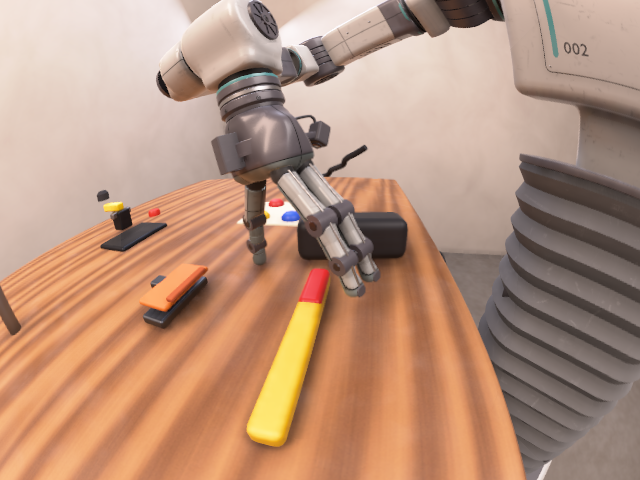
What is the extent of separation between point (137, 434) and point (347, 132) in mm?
1878

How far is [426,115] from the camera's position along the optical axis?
1.56 meters

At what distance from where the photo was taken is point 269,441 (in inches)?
3.99

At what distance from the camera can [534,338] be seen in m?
0.22

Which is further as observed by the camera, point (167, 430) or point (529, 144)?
point (529, 144)

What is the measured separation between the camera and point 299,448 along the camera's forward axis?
108 mm

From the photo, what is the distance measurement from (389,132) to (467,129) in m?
0.60

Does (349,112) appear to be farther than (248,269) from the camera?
Yes

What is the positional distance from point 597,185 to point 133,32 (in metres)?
1.73

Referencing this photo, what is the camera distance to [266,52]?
16.9 centimetres

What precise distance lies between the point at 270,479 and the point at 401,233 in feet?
0.90

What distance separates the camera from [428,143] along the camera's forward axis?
163.4 cm

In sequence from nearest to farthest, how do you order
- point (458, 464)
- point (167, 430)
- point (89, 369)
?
point (458, 464), point (167, 430), point (89, 369)

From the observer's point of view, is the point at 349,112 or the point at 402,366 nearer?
the point at 402,366

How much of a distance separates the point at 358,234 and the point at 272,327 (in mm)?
106

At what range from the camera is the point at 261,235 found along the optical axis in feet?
0.93

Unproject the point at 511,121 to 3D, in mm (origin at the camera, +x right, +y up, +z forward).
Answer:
(1475, 913, 1409)

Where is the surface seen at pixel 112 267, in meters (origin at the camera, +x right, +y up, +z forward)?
(-0.317, -0.042, 0.295)

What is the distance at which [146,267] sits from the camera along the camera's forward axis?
0.30 m

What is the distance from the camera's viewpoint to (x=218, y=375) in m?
0.15

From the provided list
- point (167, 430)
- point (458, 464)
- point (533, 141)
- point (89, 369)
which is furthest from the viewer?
point (533, 141)

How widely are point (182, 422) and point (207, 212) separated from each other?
486 mm

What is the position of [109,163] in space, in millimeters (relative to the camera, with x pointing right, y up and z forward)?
(-993, 361, 867)
